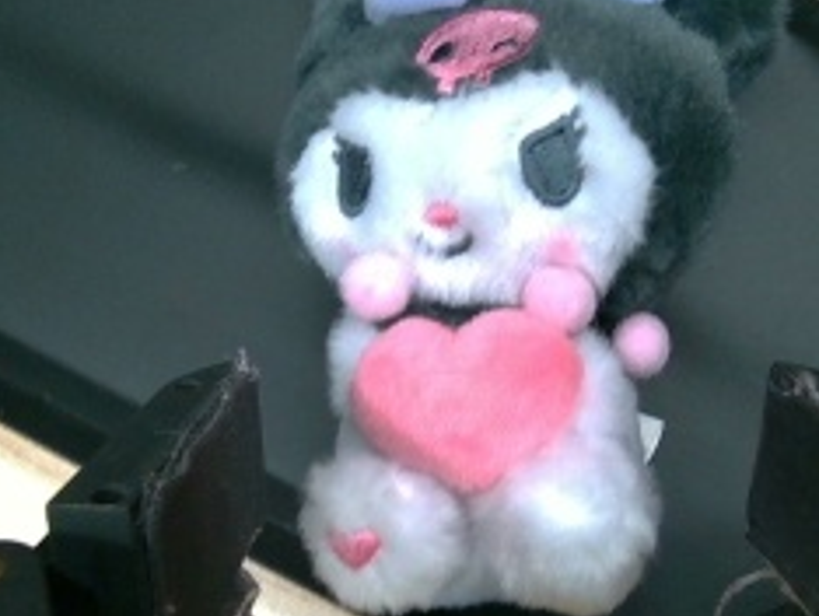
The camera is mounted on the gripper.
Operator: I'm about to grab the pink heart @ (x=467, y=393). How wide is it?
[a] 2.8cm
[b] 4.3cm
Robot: a
